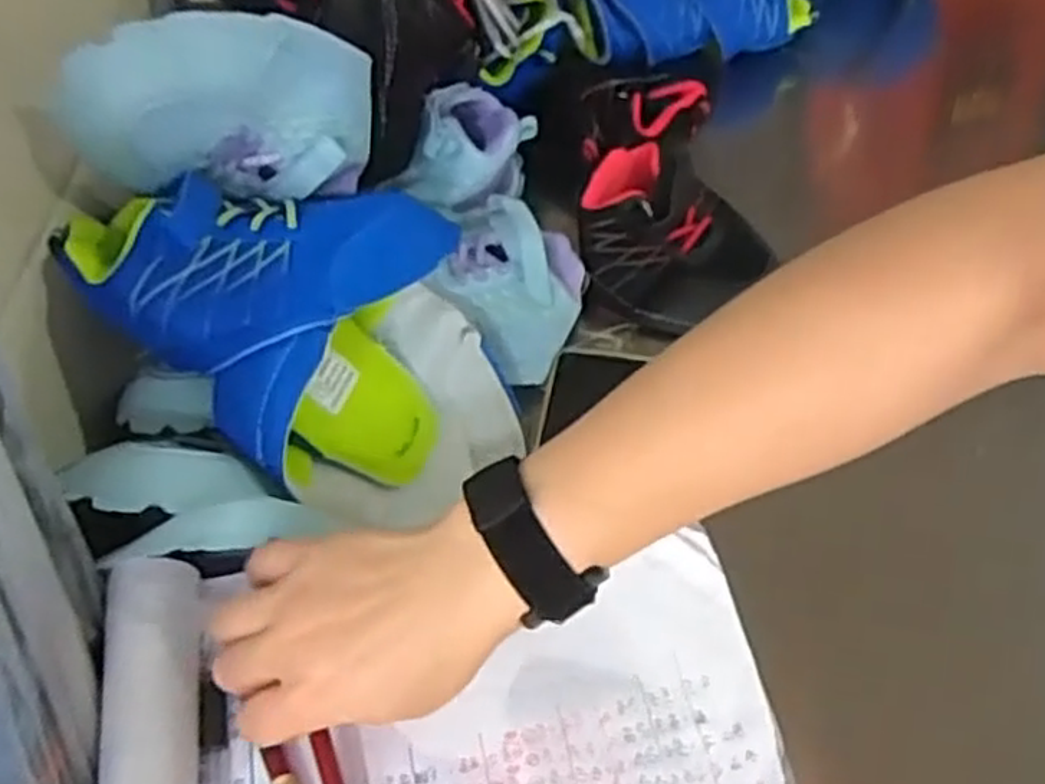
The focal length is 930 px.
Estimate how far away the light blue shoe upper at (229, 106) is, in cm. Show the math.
Opposite edges: (51, 96), (371, 112)
True size ≈ 17.3 cm
Size in pixels = √((371 - 51)² + (112 - 96)²) = 320 px
Distance = focal length × true size / size in pixels = 930 × 17.3 / 320 = 50.3 cm
